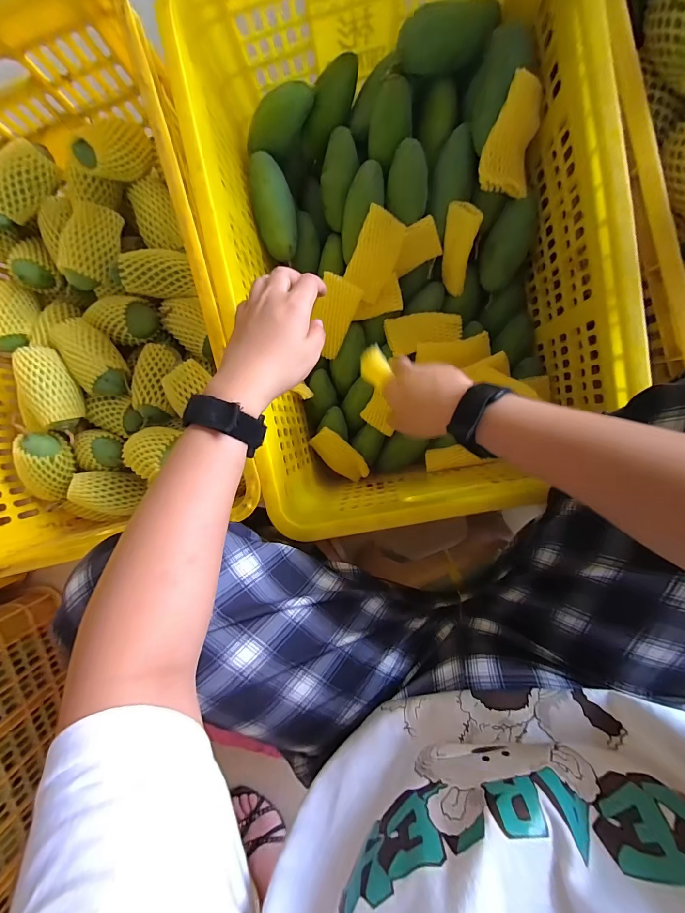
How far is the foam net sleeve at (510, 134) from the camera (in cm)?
41.2
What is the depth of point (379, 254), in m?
0.502
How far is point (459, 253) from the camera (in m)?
0.484
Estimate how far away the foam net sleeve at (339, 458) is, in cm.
60.3
